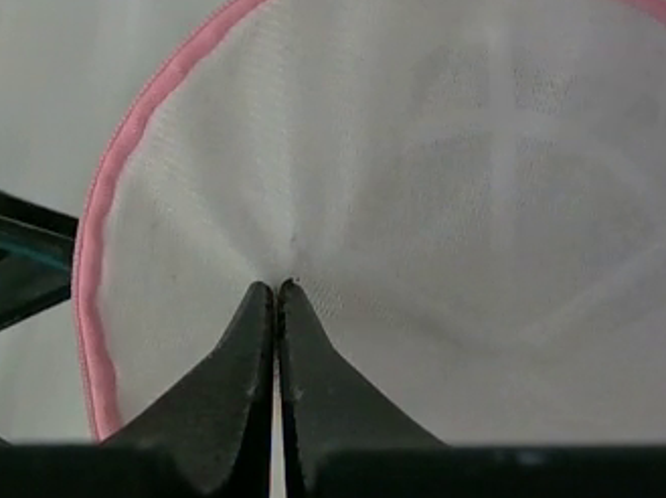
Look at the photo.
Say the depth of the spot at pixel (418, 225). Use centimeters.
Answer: roughly 15.7 centimeters
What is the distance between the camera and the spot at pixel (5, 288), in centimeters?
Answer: roughly 25.5 centimeters
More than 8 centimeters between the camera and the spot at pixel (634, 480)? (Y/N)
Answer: N
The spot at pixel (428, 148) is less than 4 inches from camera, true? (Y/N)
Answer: N
